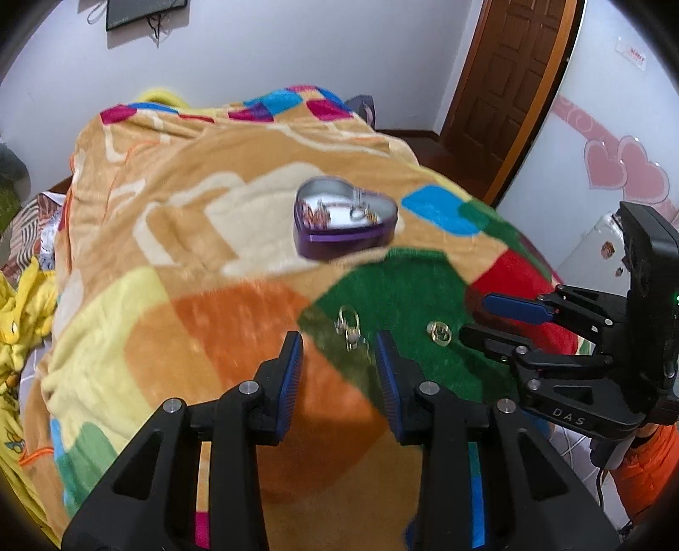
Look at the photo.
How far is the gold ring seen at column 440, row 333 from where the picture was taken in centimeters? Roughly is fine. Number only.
19
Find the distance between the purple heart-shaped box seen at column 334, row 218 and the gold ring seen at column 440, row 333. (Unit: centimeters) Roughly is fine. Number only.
14
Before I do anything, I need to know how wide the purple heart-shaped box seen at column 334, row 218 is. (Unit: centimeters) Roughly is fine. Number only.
9
